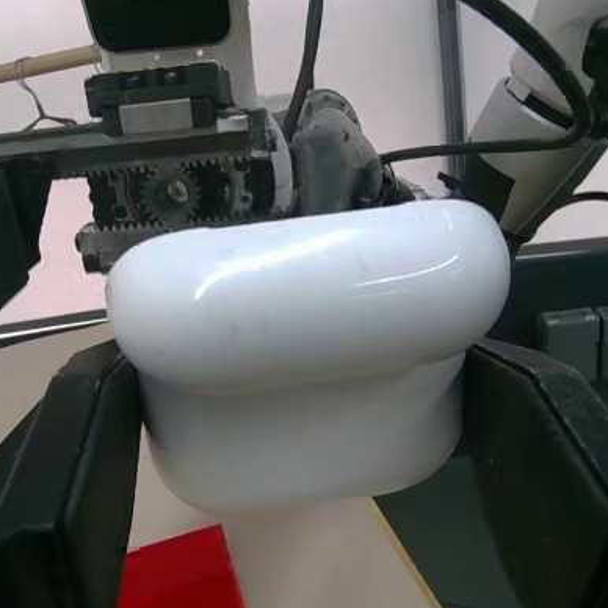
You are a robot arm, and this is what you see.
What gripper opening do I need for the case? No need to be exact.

0.05 m

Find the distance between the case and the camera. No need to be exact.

0.08 m

